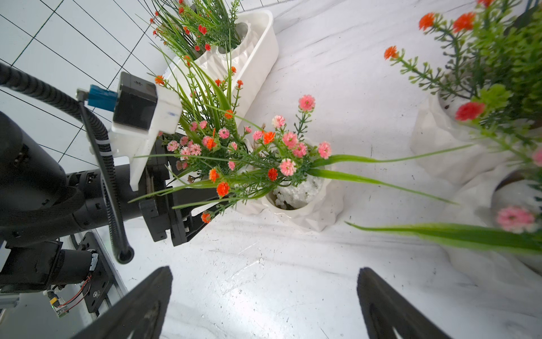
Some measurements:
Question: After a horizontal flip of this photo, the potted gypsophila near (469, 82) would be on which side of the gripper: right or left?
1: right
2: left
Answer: 2: left

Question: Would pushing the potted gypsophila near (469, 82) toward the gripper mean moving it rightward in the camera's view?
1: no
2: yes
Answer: 1: no

